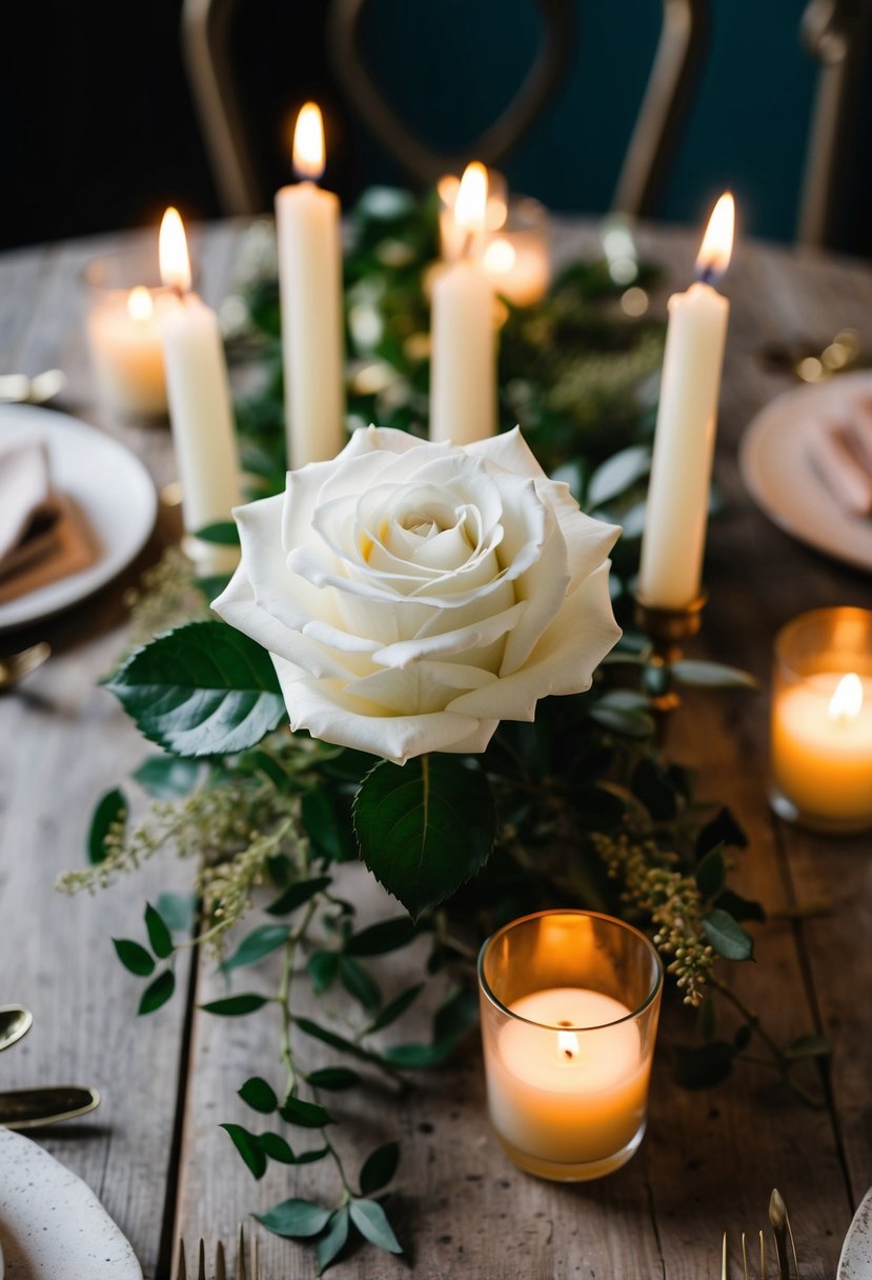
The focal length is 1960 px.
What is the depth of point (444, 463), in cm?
59.1
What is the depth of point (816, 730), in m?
0.762
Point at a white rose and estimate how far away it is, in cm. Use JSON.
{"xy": [421, 592], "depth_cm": 56.2}
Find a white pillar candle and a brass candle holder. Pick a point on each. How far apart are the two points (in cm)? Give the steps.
White pillar candle: pixel (687, 428), depth ~ 69.2 cm
Brass candle holder: pixel (668, 645), depth ~ 72.8 cm
Difference in the image plane ~ 7.6 cm
Depth difference = 72.8 - 69.2 = 3.6 cm
Distance = sqrt(difference in the image plane**2 + depth difference**2) = sqrt(7.6**2 + 3.6**2) = 8.4 cm
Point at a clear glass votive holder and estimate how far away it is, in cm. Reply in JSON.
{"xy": [568, 1041], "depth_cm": 60.7}
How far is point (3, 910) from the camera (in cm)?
73.7
